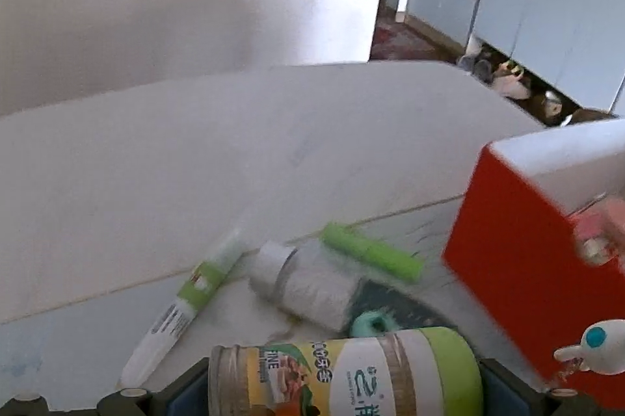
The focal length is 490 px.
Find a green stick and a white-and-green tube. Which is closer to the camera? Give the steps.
Green stick: at (374, 252), depth ≈ 35.4 cm
White-and-green tube: at (185, 298), depth ≈ 29.3 cm
Comparison: 29.3 < 35.4
Answer: white-and-green tube
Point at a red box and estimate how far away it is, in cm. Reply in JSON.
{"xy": [523, 285], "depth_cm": 30.8}
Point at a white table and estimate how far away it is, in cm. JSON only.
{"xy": [62, 207], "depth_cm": 35.3}
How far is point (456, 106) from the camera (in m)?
0.569
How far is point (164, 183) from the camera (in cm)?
39.1
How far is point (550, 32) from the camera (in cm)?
200.9
